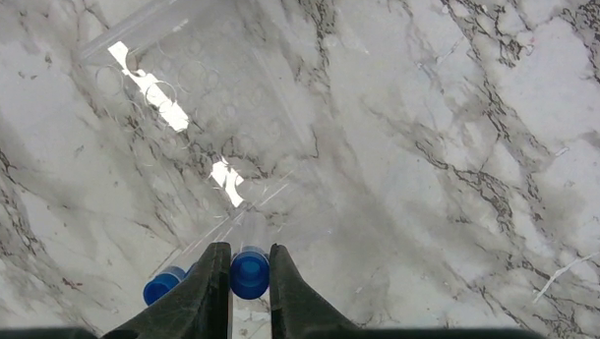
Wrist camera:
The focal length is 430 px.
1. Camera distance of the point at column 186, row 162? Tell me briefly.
9.4 inches from the camera.
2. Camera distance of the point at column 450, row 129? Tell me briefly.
8.8 inches from the camera.
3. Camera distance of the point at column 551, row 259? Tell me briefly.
9.0 inches from the camera.
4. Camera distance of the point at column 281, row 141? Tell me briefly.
9.1 inches from the camera.
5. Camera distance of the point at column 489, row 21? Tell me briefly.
8.4 inches from the camera.
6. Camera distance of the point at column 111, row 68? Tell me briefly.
9.2 inches from the camera.
